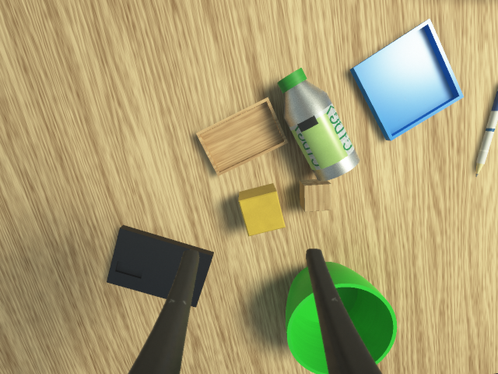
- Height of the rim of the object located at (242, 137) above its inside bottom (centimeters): 1.0 centimetres
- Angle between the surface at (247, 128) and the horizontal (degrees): 0°
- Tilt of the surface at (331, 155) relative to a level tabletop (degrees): 9°
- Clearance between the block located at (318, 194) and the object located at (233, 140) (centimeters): 5.1 centimetres
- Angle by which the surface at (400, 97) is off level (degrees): 0°
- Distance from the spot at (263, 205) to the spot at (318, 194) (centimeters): 6.8 centimetres
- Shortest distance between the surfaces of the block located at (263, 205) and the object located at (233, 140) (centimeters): 3.1 centimetres
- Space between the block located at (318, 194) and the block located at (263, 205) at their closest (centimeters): 2.7 centimetres
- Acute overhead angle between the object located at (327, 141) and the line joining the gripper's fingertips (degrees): 60°
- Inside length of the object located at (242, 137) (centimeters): 8.7 centimetres
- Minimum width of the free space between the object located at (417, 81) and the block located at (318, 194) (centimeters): 8.8 centimetres
